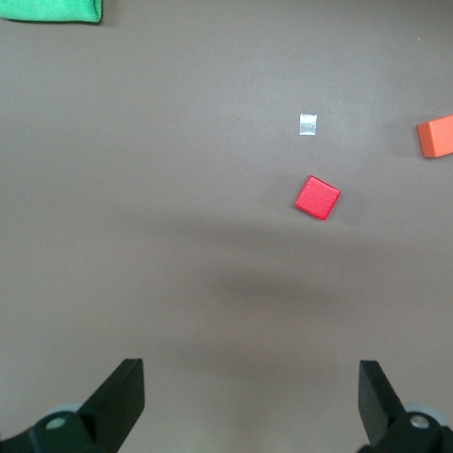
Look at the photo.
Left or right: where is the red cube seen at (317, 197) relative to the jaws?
Right for the red cube seen at (317, 197).
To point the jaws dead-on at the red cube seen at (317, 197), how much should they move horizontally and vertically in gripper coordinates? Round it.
Go 0.07 metres right and 0.08 metres up.
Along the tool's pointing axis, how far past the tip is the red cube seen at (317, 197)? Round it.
Estimated 0.37 metres.
